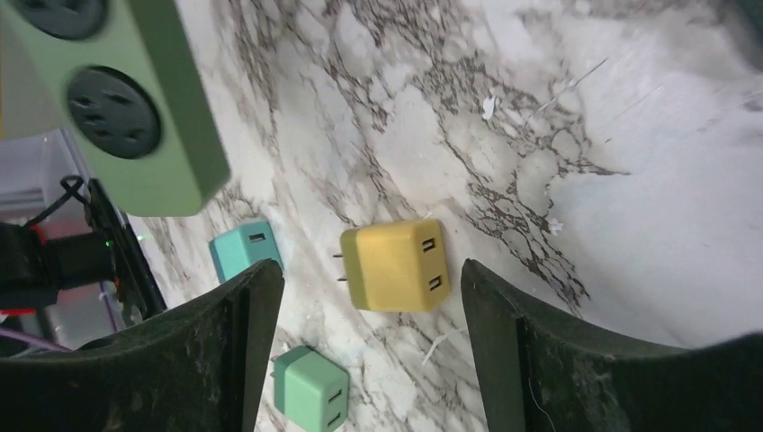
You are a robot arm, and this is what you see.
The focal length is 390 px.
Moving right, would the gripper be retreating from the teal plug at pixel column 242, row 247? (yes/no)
Yes

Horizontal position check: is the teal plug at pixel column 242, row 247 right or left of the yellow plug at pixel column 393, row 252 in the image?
left

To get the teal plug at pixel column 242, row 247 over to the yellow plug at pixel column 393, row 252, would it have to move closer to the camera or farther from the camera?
closer

